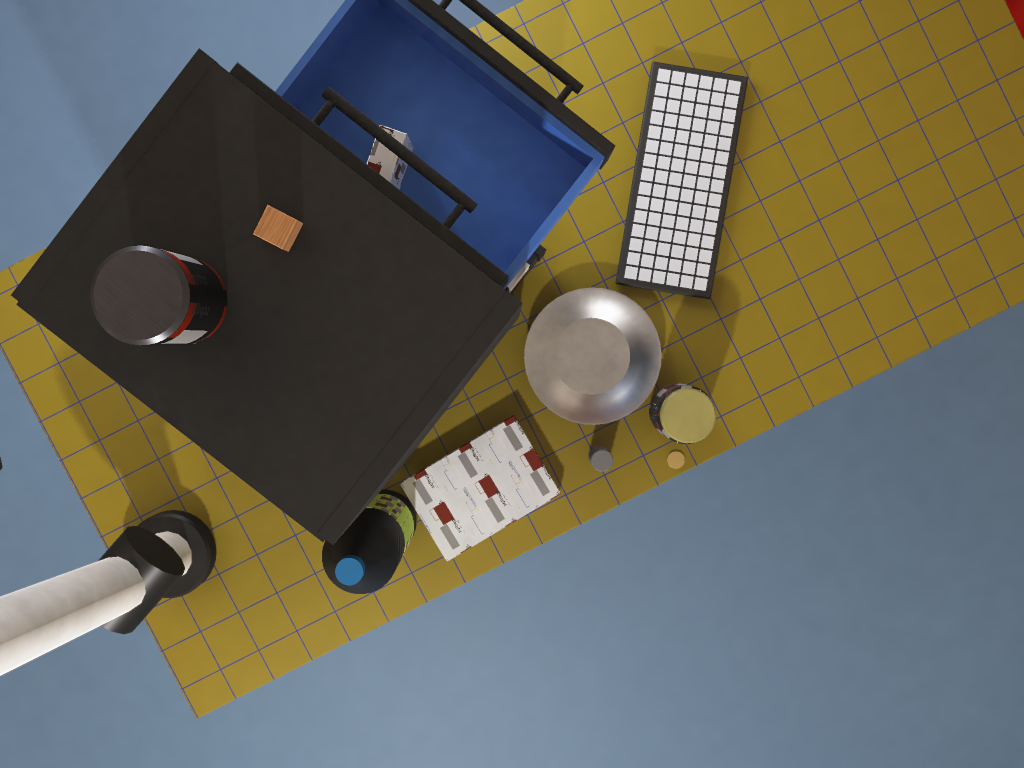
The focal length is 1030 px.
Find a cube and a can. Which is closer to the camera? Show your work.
Cube: at (278, 228), depth ~ 84.3 cm
Can: at (157, 297), depth ~ 76.3 cm
Depths: 76.3 < 84.3
Closer: can
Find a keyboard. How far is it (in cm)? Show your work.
Pixel: (681, 180)
Edge pixels: (663, 291), (700, 69)
Apparent size = sqrt((700 - 663)**2 + (291 - 69)**2) = 225 px
Actual size ~ 30.2 cm
Distance = focal length * actual size / apparent size = 1030 * 30.2 / 225 = 138.2 cm
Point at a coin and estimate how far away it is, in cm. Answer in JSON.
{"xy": [675, 459], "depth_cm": 141.6}
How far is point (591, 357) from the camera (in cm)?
140.8
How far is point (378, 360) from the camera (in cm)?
87.5
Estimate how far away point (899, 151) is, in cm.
140.1
